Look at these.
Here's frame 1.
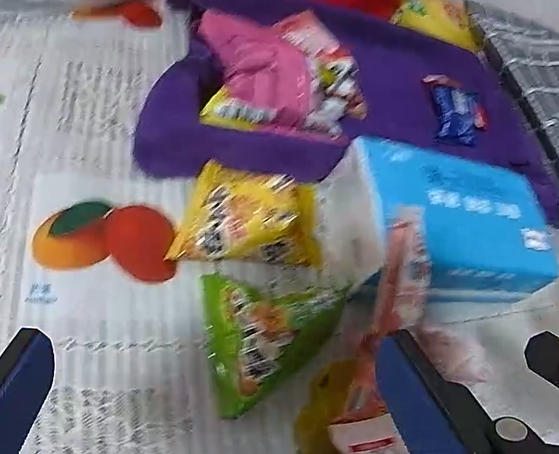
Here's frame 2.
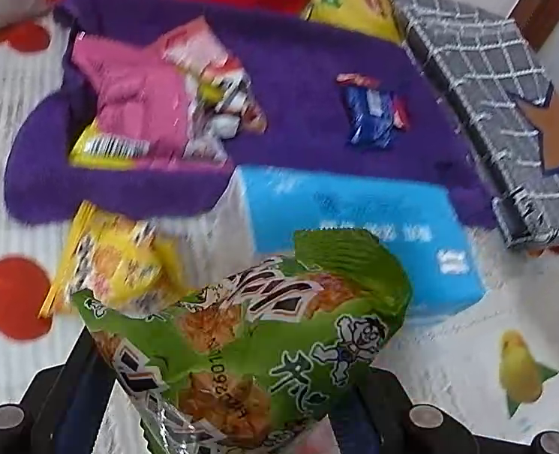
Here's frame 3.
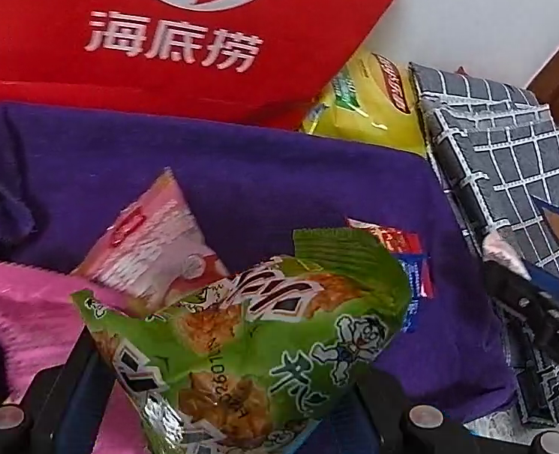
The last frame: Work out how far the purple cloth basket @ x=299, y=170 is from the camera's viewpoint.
328 millimeters.
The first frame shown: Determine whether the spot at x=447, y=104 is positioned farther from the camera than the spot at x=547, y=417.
Yes.
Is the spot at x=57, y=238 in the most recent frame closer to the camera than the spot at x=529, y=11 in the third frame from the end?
Yes.
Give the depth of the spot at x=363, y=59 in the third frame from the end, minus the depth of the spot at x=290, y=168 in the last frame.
107 millimeters.
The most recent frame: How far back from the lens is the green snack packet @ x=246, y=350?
85 millimeters.
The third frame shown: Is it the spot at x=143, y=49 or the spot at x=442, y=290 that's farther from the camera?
The spot at x=442, y=290.
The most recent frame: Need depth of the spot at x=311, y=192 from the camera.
330 millimeters.
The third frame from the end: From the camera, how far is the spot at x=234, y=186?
252 millimeters.
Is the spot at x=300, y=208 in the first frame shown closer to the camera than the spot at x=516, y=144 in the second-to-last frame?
Yes.
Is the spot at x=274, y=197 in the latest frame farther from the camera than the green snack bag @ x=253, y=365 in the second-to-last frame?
Yes.
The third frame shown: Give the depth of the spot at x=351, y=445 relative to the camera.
88 millimeters.
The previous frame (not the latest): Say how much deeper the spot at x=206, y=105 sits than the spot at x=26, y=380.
100 millimeters.
